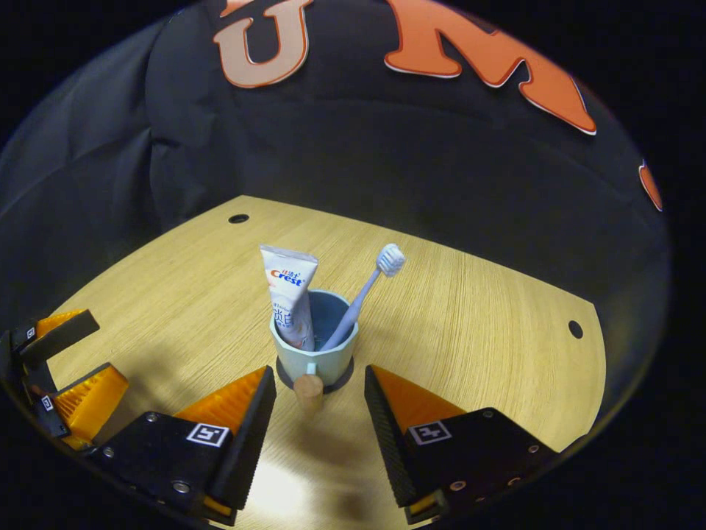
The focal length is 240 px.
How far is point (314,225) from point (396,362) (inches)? My estimate is 13.5 in.
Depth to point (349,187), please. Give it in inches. Its depth is about 17.6 in.
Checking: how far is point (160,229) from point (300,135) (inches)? roughly 21.8 in
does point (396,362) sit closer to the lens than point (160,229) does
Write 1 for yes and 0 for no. 1
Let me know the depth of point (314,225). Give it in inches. Around 18.7 in.
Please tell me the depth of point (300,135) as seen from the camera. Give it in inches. About 15.4 in from the camera.
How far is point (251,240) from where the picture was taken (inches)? 16.7 in or so.
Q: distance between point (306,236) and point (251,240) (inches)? Close to 4.3 in.
